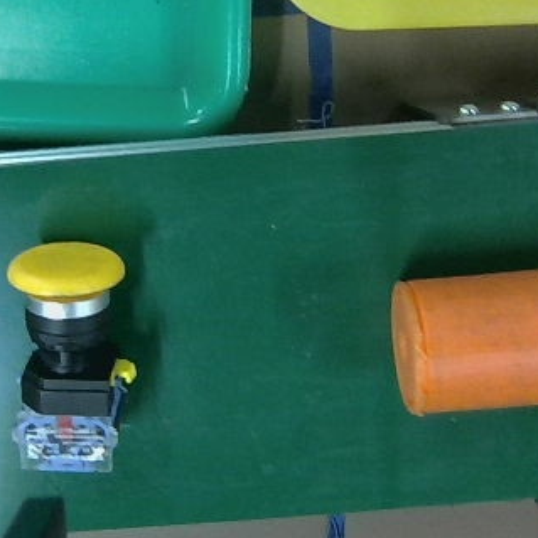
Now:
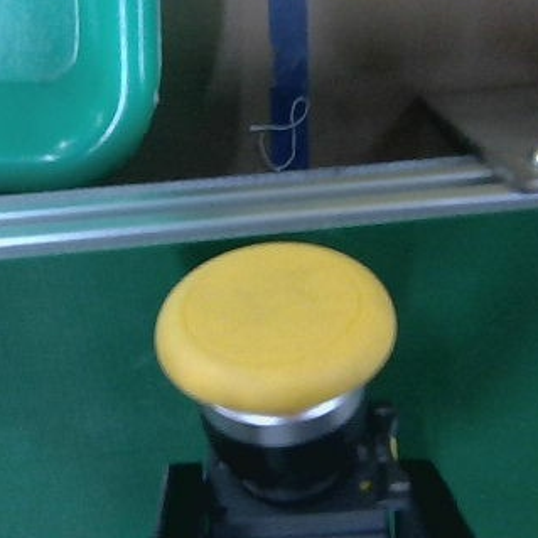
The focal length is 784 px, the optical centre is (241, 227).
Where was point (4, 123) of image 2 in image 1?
[154, 107]
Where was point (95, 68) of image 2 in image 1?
[209, 74]
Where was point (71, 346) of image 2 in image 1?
[201, 211]
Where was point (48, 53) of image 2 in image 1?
[178, 70]
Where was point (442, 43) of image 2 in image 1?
[414, 70]
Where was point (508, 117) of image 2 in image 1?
[451, 105]
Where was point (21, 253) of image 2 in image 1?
[179, 152]
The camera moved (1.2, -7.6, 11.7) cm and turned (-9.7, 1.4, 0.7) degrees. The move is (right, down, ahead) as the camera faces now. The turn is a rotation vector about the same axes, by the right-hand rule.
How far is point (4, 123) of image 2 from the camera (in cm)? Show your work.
Same point in image 1: (154, 107)
Lens distortion: small
Corrected for the turn = (154, 107) rotated by (9.7, -1.4, -0.7) degrees = (128, -33)
Disparity in y = -33 - 123 = -156 px
Pixels from centre = -33 - 227 = -260 px
Depth = (focal length * move down - pixels from centre * move ahead) / disparity = (784 * (-7.6) - (-260) * 11.7) / (-156) = (-5958.4 - (-3042)) / (-156) = -2916.4 / (-156) = 18.7 cm
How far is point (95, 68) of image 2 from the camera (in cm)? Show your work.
Same point in image 1: (209, 74)
Lens distortion: small
Corrected for the turn = (209, 74) rotated by (9.7, -1.4, -0.7) degrees = (185, -70)
Disparity in y = -70 - 68 = -138 px
Pixels from centre = -70 - 227 = -297 px
Depth = (focal length * move down - pixels from centre * move ahead) / disparity = (784 * (-7.6) - (-297) * 11.7) / (-138) = (-5958.4 - (-3474.9)) / (-138) = -2483.5 / (-138) = 18.0 cm
